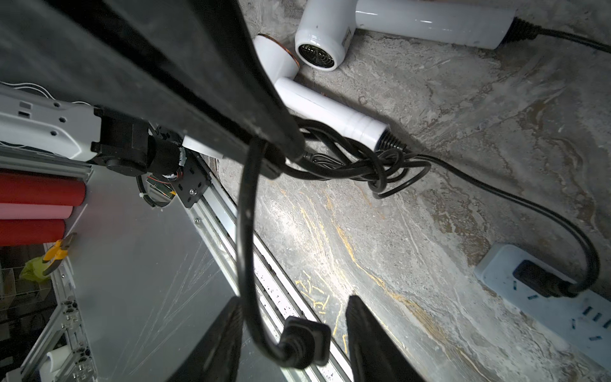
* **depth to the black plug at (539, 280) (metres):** 0.185
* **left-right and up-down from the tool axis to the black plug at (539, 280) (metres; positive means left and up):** -0.210, -0.063
